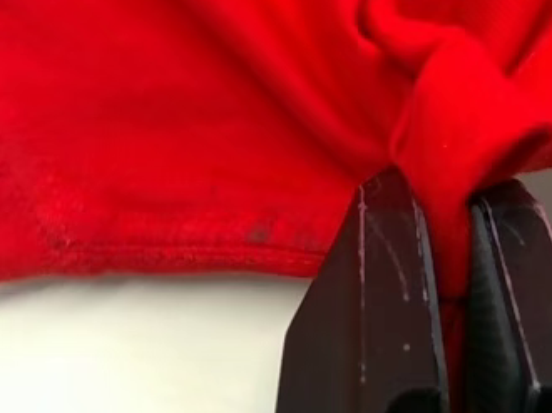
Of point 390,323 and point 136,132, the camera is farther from point 136,132.
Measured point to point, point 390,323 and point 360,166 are 38 millimetres apart.
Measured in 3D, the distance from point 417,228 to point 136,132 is 55 millimetres.
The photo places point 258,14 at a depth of 101 millimetres.
